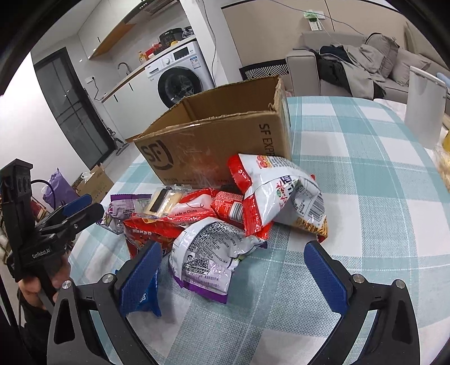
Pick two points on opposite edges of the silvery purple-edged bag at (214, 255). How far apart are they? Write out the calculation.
Physical size: about 6.6 cm
Opposite edges: (181, 232), (234, 270)
Apparent size = sqrt((234 - 181)^2 + (270 - 232)^2) = 65 px
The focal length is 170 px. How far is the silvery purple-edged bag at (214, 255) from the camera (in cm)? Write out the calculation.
Depth = focal length * physical size / apparent size = 170 * 6.6 / 65 = 17.3 cm
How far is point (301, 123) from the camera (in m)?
0.355
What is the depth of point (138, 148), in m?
0.256
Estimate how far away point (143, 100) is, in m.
1.849
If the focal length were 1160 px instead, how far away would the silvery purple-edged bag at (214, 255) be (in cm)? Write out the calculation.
Depth = focal length * physical size / apparent size = 1160 * 6.6 / 65 = 117.8 cm
